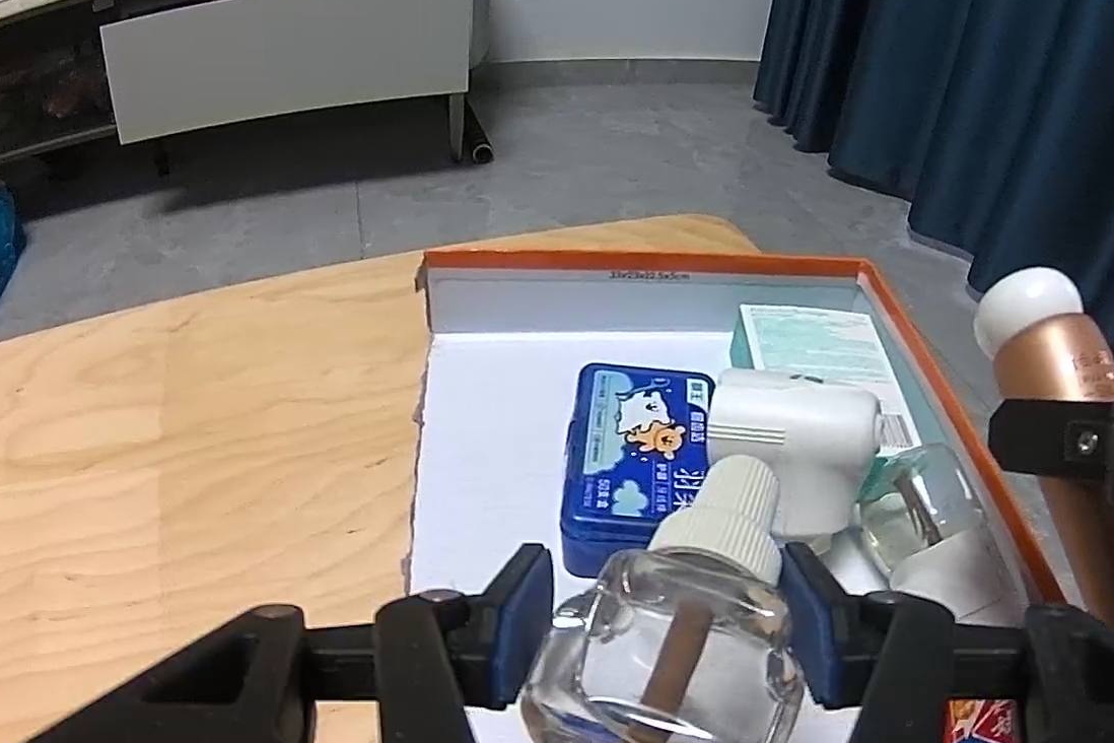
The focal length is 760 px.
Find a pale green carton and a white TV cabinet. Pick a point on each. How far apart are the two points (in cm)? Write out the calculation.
Pale green carton: at (811, 331), depth ≈ 36.1 cm
White TV cabinet: at (283, 42), depth ≈ 97.6 cm
Offset in the image plane ≈ 83.8 cm
Depth offset = 97.6 − 36.1 = 61.5 cm
Distance = √(offset in the image plane² + depth offset²) = √(83.8² + 61.5²) = 103.9 cm
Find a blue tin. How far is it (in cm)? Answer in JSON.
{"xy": [613, 468], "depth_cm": 27.8}
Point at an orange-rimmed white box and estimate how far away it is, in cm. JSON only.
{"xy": [918, 354], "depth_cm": 34.6}
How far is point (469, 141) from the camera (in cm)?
137.8
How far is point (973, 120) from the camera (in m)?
1.186
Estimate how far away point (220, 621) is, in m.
0.242
